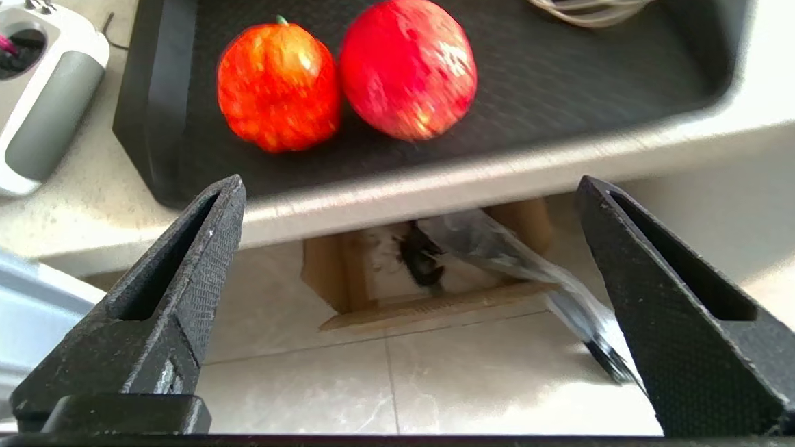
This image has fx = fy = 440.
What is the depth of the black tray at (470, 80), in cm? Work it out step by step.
Real size ≈ 43.0 cm
Edges: (123, 80), (731, 80)
Size in pixels = 731 − 123 = 608 px
Distance = focal length × real size ÷ size in pixels = 440 × 43.0 ÷ 608 = 31.1 cm
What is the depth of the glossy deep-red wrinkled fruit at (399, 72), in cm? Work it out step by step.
Real size ≈ 7.7 cm
Edges: (348, 99), (467, 39)
Size in pixels = √((467 − 348)² + (99 − 39)²) = 133 px
Distance = focal length × real size ÷ size in pixels = 440 × 7.7 ÷ 133 = 25.5 cm
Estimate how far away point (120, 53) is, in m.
0.405
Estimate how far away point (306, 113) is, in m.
0.273
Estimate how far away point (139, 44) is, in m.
0.370
